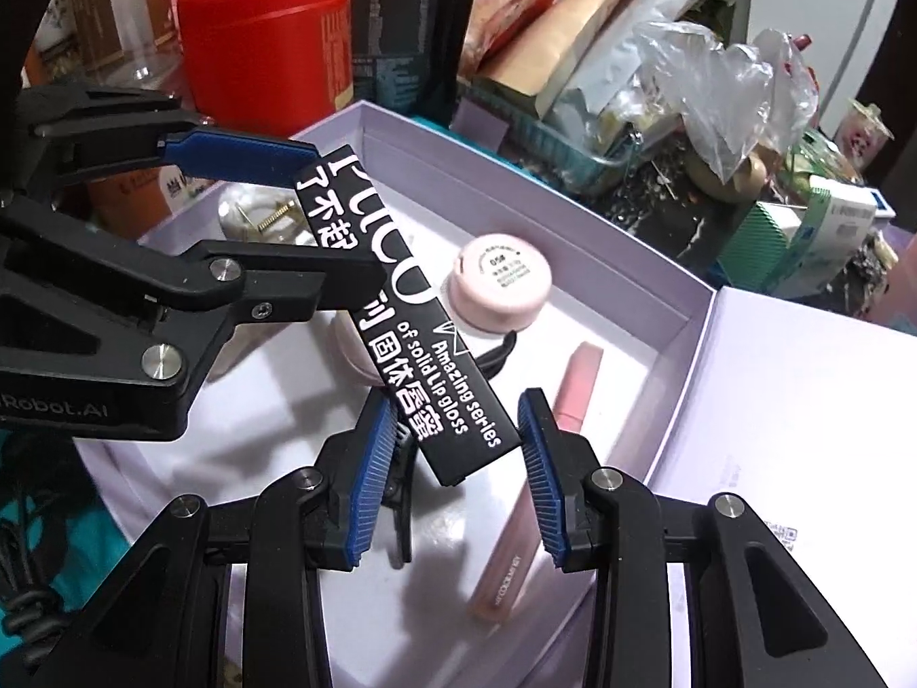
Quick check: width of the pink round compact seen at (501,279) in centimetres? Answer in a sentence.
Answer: The real-world width of the pink round compact seen at (501,279) is close to 4.8 cm.
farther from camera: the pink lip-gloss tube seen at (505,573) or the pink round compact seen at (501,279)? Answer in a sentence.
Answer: Of the pink lip-gloss tube seen at (505,573) and the pink round compact seen at (501,279), the more remote from the camera is the pink round compact.
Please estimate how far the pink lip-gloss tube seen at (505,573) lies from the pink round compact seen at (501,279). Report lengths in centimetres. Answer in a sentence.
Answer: The distance of the pink lip-gloss tube seen at (505,573) from the pink round compact seen at (501,279) is about 13.1 cm.
